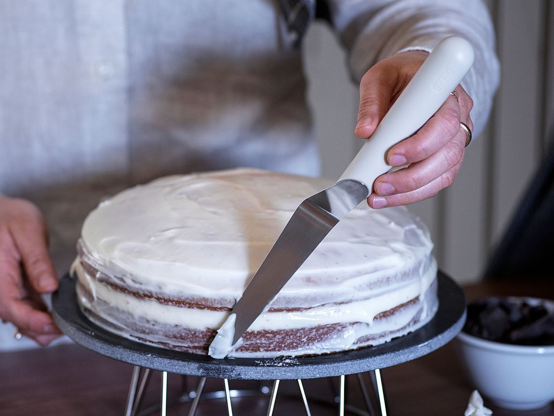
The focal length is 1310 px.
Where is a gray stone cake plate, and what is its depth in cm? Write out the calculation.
Pixel: (263, 365)
Opposite edges: (58, 325), (446, 342)
Apparent size = sqrt((446 - 58)^2 + (342 - 325)^2) = 388 px
Real size: about 26.5 cm
Distance from the camera = focal length * real size / apparent size = 1310 * 26.5 / 388 = 89.5 cm
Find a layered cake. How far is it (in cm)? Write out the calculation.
Pixel: (219, 251)
Opposite edges: (79, 254), (436, 282)
Apparent size = sqrt((436 - 79)^2 + (282 - 254)^2) = 358 px
Real size: about 25.3 cm
Distance from the camera = focal length * real size / apparent size = 1310 * 25.3 / 358 = 92.6 cm
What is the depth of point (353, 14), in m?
1.30
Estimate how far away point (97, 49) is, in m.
1.33
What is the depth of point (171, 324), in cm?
90.7
